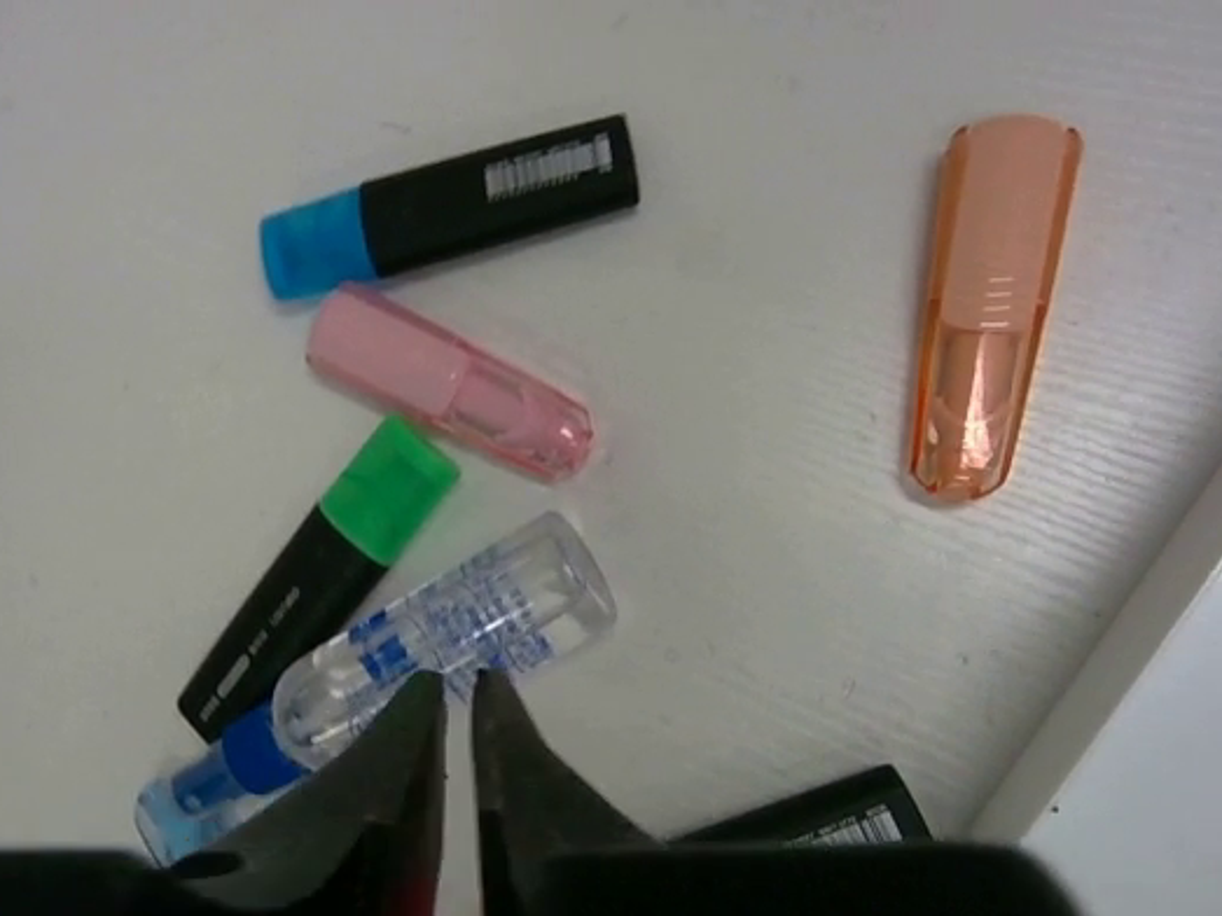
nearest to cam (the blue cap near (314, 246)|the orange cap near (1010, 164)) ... the orange cap
